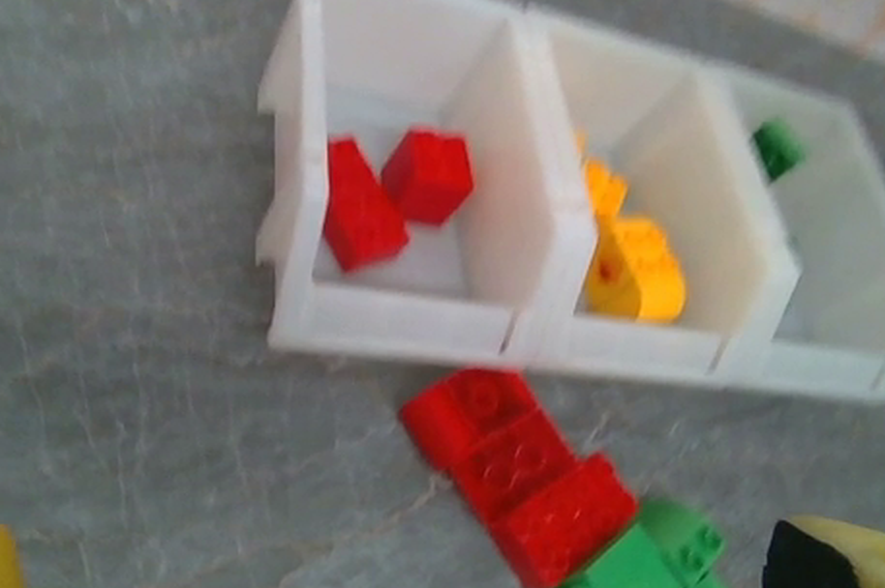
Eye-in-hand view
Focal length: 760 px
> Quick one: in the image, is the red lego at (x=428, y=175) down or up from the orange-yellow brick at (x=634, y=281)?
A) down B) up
B
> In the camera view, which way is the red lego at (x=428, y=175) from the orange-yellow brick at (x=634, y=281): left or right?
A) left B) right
A
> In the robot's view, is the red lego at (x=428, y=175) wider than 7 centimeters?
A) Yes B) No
B
